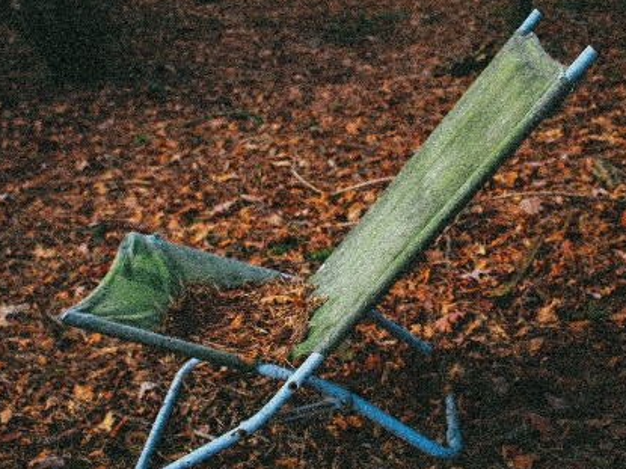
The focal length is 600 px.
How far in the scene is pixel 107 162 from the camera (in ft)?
17.0

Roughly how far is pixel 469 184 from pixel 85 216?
3.44 meters

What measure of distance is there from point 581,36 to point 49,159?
5.50 m

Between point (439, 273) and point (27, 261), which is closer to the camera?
point (439, 273)

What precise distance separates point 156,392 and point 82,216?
1.99m

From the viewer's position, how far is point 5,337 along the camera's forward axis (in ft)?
11.0

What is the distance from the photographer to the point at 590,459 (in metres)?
2.19

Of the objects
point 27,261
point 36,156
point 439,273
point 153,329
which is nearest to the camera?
point 153,329

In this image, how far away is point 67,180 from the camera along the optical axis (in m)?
4.94

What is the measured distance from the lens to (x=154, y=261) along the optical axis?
253 centimetres

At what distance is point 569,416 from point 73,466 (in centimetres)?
205

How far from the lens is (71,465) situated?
259 cm

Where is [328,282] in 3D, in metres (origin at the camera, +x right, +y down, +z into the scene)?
(0.06, 0.20, 2.49)

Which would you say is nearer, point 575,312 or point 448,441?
point 448,441

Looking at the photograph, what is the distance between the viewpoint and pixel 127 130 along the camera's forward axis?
5.72m

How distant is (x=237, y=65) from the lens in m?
7.07

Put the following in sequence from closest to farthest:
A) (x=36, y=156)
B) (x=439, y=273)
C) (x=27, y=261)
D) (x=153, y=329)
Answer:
(x=153, y=329)
(x=439, y=273)
(x=27, y=261)
(x=36, y=156)

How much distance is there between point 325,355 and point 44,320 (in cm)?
220

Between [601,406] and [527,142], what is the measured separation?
237cm

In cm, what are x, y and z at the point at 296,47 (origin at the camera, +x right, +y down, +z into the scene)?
(-20, -233, 749)

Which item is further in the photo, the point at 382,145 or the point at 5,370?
the point at 382,145

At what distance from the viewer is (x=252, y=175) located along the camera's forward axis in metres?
4.61

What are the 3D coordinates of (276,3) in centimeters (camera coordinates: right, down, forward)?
(-58, -375, 977)
